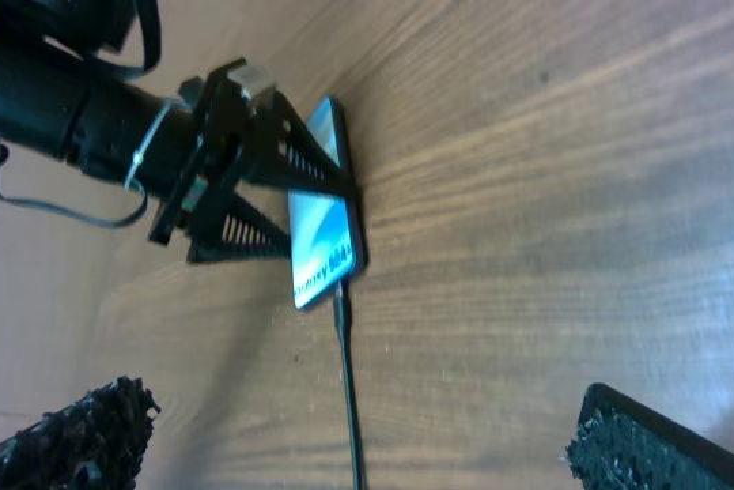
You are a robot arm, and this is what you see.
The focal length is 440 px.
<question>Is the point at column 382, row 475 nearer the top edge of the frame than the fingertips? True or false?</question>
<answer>False.</answer>
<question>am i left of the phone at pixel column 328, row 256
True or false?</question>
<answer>False.</answer>
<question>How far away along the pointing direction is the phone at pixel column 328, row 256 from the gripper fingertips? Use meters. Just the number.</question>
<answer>0.189</answer>
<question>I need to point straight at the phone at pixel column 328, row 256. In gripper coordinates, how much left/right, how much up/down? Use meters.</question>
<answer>left 0.028, then down 0.057</answer>
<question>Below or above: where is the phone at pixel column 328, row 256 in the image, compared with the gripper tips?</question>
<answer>Above.</answer>
